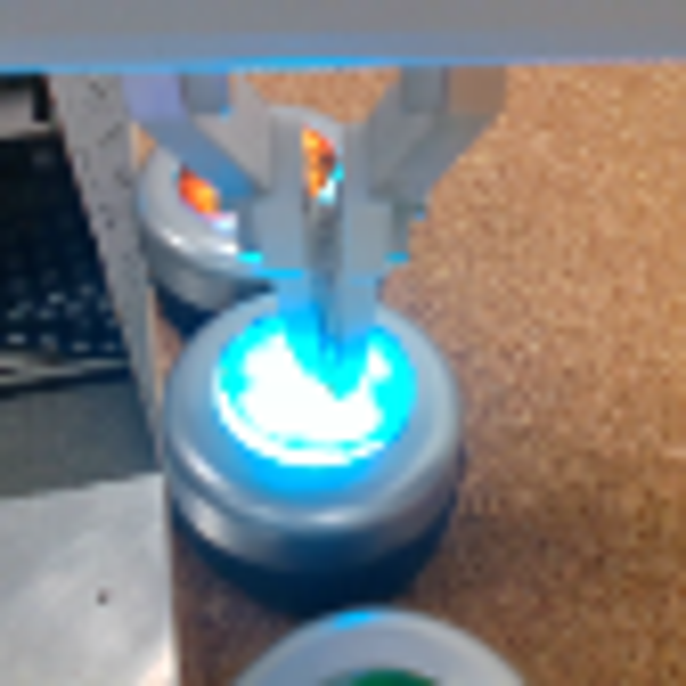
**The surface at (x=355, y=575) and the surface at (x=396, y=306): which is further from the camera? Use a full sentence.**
Between the surface at (x=396, y=306) and the surface at (x=355, y=575), the one that lies farther from the camera is the surface at (x=396, y=306).

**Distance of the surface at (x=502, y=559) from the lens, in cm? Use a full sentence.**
The distance between the lens and the surface at (x=502, y=559) is 20.3 centimetres.

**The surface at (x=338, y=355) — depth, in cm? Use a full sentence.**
Along the camera's viewing axis, the surface at (x=338, y=355) is 16.9 centimetres out.

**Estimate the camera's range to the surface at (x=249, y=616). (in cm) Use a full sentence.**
Measured from the camera, the surface at (x=249, y=616) is 19.3 centimetres away.

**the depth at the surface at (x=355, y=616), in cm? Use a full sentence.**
The surface at (x=355, y=616) appears at a camera distance of 16.0 centimetres.

